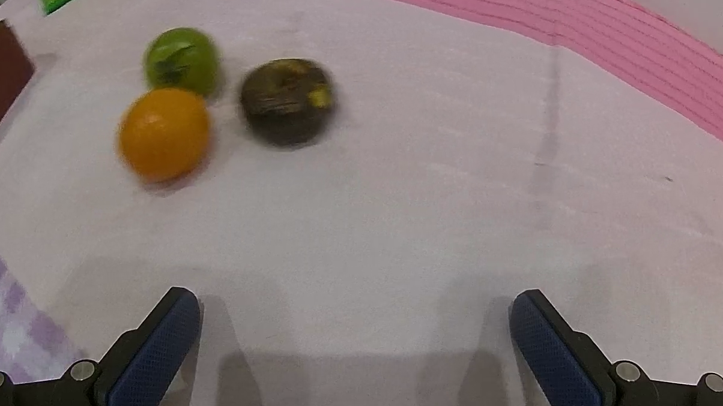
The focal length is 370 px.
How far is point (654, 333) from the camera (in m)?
0.100
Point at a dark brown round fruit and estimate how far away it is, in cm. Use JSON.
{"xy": [287, 98], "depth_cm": 13.6}
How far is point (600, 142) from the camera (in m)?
0.152
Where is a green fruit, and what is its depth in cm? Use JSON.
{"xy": [180, 57], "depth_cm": 14.1}
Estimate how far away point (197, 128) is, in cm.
12.8
